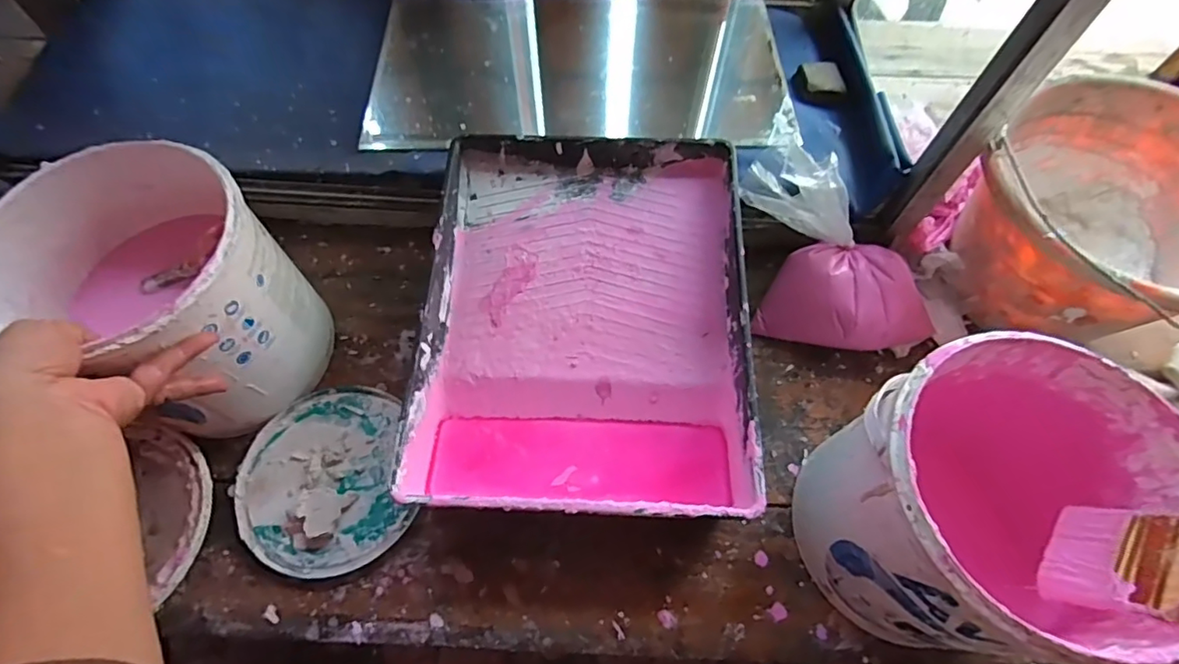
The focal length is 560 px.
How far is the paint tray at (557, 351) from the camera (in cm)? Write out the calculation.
Edges: (578, 138), (578, 513)
Actual size ~ 34.7 cm
Apparent size = 513 - 138 = 375 px
Distance from the camera = focal length * actual size / apparent size = 560 * 34.7 / 375 = 51.8 cm
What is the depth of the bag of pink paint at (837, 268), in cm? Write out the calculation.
Edges: (794, 127), (794, 341)
Actual size ~ 20.0 cm
Apparent size = 341 - 127 = 214 px
Distance from the camera = focal length * actual size / apparent size = 560 * 20.0 / 214 = 52.3 cm
